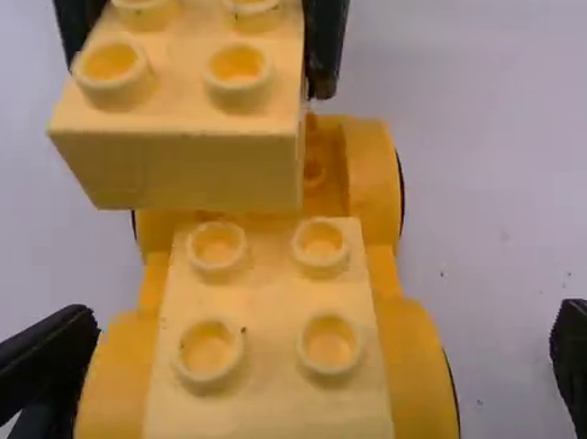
From the end effector fingertips to the pale yellow plastic block at (270, 355) it is 3 centimetres.
